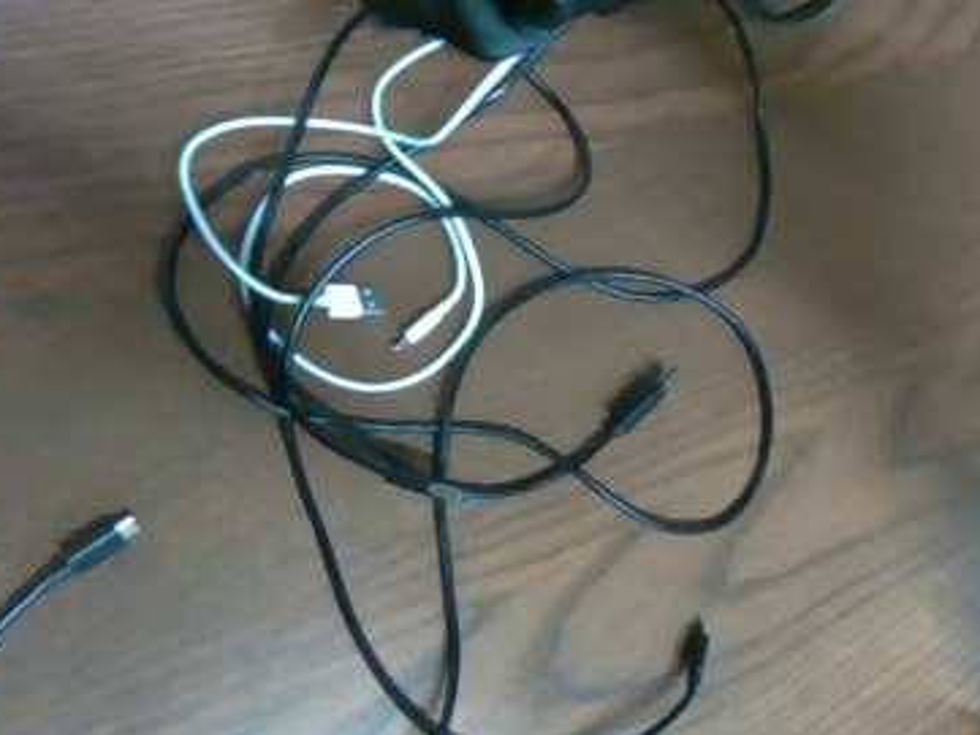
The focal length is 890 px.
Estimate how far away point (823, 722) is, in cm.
44.1
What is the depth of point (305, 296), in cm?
38.0
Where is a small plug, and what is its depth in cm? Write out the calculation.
Position in the image: (642, 397)
Edge pixels: (612, 425), (670, 367)
Apparent size = √((670 − 612)² + (425 − 367)²) = 82 px
Physical size ≈ 4.3 cm
Distance from the camera = focal length × physical size / apparent size = 890 × 4.3 / 82 = 46.7 cm
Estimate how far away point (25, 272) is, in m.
0.342
